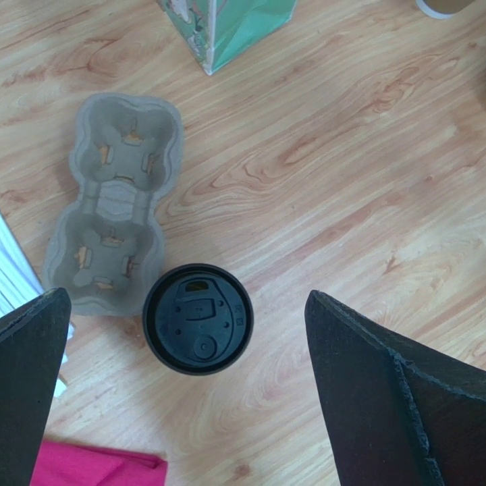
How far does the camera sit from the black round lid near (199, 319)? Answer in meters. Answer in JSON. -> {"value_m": 0.341}
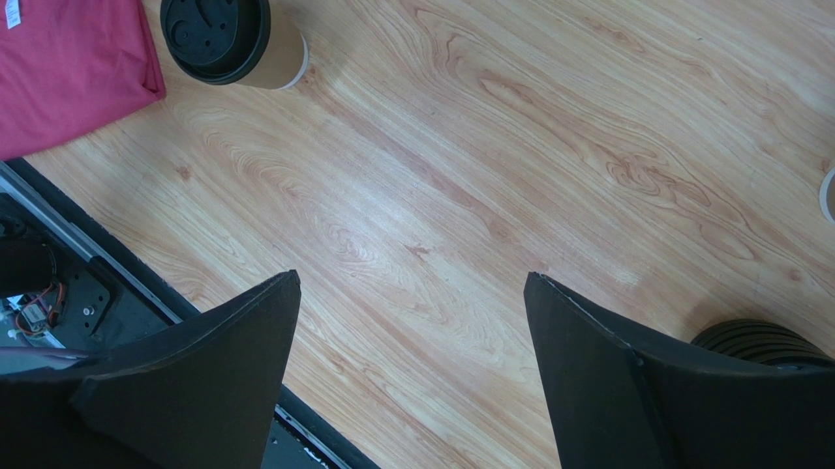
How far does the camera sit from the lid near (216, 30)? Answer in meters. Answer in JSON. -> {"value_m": 0.300}
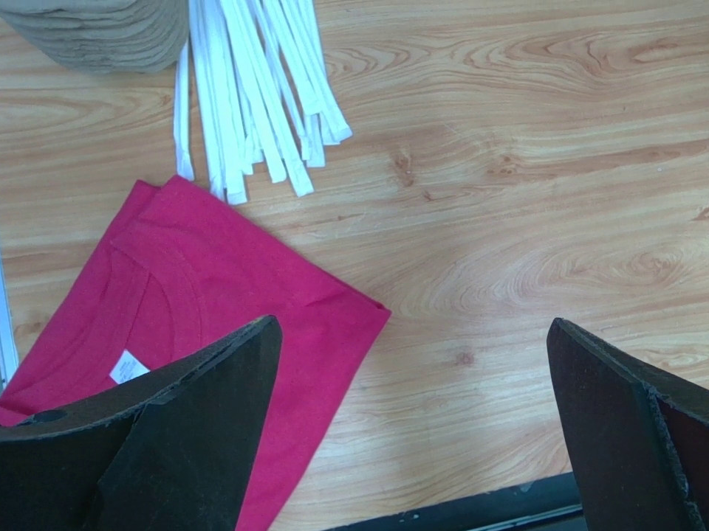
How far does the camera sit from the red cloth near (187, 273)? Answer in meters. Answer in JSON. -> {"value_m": 0.366}
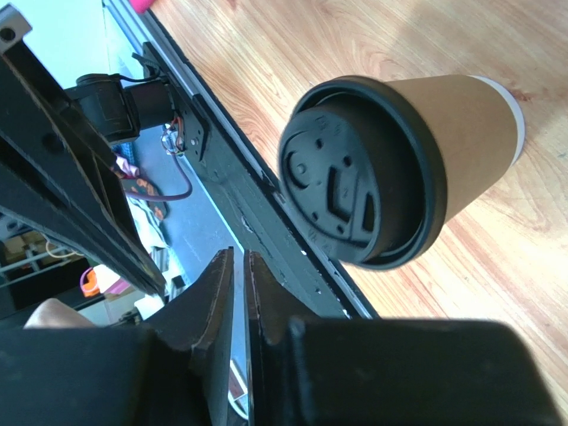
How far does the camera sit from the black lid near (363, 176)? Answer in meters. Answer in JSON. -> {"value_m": 0.147}
